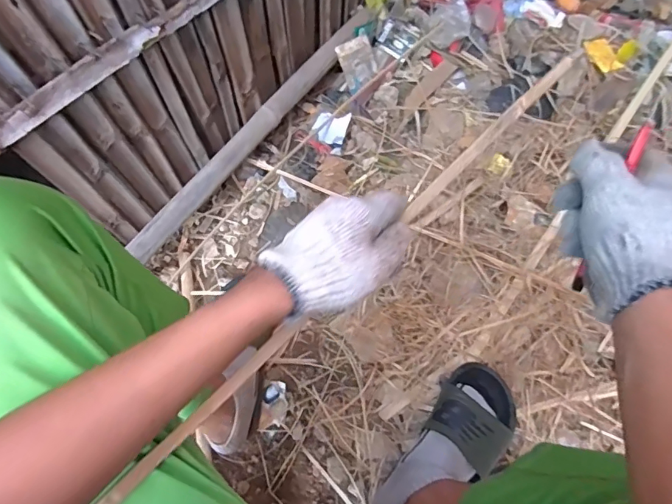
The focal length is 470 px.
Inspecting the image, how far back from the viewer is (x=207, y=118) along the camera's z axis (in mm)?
780

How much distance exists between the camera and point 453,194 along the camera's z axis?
2.911 ft

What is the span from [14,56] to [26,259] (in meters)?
0.283

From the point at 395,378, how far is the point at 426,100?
1.835 ft

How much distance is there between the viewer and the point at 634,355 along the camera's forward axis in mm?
331

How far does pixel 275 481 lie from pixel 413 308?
36.3 cm

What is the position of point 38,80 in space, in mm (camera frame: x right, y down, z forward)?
(-342, -197, 512)

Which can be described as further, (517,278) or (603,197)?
(517,278)

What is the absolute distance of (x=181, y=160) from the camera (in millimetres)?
785

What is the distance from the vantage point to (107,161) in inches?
25.76

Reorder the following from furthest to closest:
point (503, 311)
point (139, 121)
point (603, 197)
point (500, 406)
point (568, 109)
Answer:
1. point (568, 109)
2. point (503, 311)
3. point (500, 406)
4. point (139, 121)
5. point (603, 197)

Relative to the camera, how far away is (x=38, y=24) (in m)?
0.476

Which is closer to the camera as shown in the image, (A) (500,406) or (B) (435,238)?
(A) (500,406)

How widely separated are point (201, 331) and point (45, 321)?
13.5 cm

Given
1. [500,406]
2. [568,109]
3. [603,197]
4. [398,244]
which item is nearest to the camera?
[603,197]

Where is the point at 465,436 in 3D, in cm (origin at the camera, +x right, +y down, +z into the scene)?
(18.7, 27.1, 70.3)

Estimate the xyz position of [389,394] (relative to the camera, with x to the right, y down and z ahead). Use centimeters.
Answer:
(8.7, 23.8, 78.8)

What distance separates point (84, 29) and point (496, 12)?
2.729 ft

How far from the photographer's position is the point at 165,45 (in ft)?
2.007

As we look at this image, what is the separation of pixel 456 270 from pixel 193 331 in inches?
24.25

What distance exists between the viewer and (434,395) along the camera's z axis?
0.789m

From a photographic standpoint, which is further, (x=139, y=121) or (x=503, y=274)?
(x=503, y=274)

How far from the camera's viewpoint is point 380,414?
779 mm
